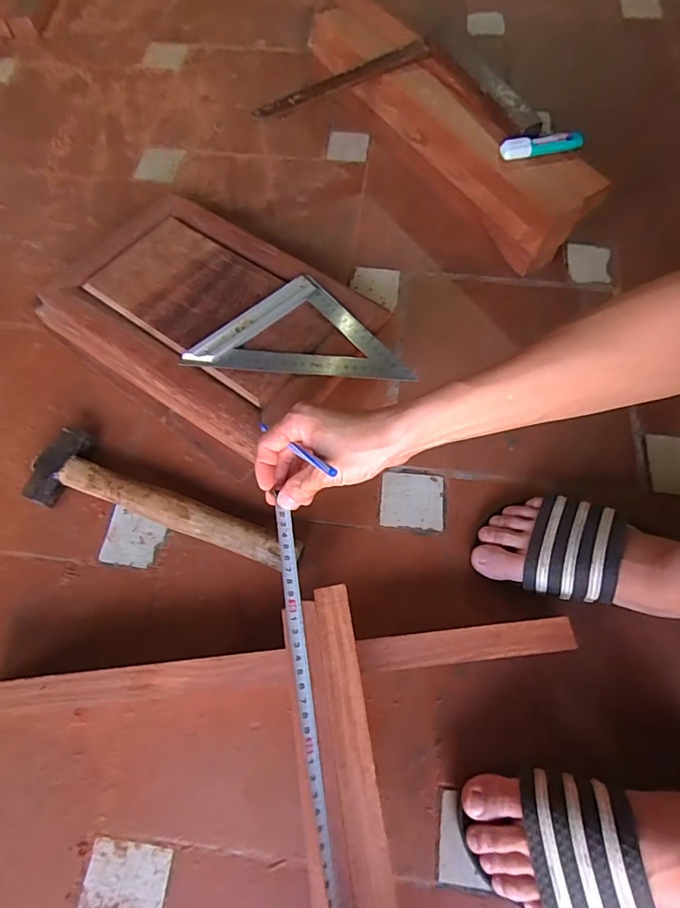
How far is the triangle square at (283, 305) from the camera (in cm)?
55.0
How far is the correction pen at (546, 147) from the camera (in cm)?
61.2
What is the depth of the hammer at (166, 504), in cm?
52.3
